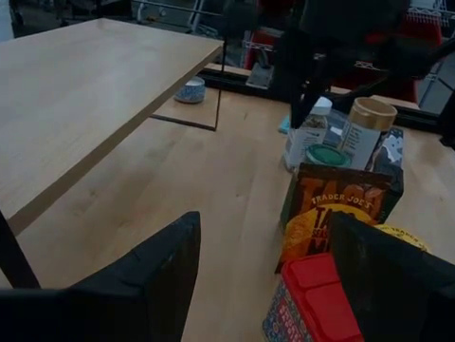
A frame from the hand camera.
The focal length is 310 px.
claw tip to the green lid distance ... 20.6 centimetres
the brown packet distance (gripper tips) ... 16.3 centimetres
